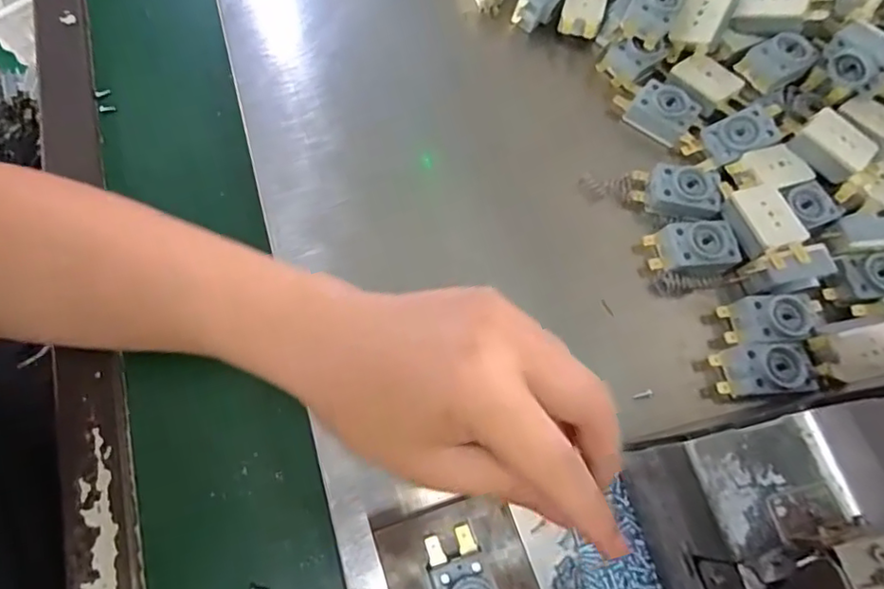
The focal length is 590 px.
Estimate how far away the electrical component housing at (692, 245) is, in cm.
34.0
